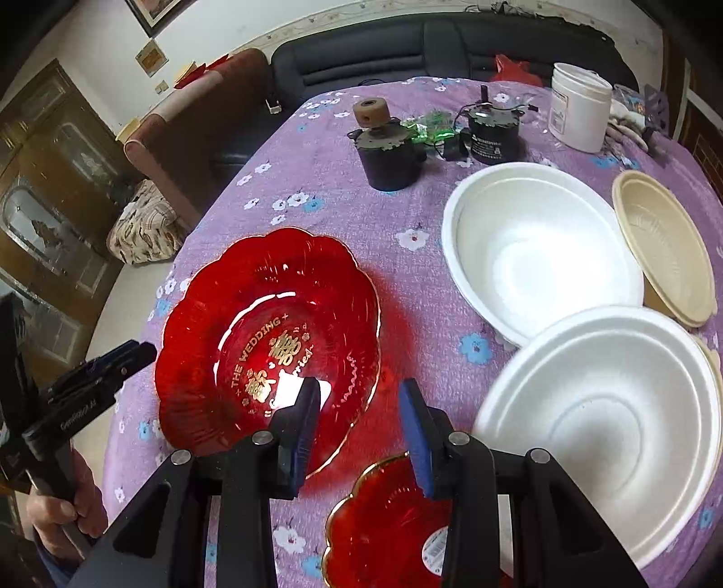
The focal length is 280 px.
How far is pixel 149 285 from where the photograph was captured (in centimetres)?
176.3

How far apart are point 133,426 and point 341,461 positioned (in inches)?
10.39

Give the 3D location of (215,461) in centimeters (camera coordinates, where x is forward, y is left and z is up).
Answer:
(6.8, 4.3, -4.6)

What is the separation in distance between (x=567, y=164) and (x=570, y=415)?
0.937ft

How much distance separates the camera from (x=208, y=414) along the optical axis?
20.8 cm

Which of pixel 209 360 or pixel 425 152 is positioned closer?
pixel 209 360

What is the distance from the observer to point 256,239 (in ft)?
0.739

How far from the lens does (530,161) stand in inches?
9.01

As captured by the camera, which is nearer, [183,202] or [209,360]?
[209,360]

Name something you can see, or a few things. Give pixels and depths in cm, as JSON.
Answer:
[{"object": "large wedding plate", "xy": [266, 344], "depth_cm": 23.2}, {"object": "smaller red plate", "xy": [384, 524], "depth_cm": 14.3}]

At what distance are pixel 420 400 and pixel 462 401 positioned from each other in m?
0.087

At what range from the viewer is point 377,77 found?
92.4 cm

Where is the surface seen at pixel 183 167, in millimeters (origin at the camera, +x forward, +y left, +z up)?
(959, 795, 664)

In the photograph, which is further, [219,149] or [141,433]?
[219,149]

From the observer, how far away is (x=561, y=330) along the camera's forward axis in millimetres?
105

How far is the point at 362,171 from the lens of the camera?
0.991ft

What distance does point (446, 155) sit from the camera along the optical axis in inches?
10.60

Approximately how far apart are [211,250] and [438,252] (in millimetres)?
268
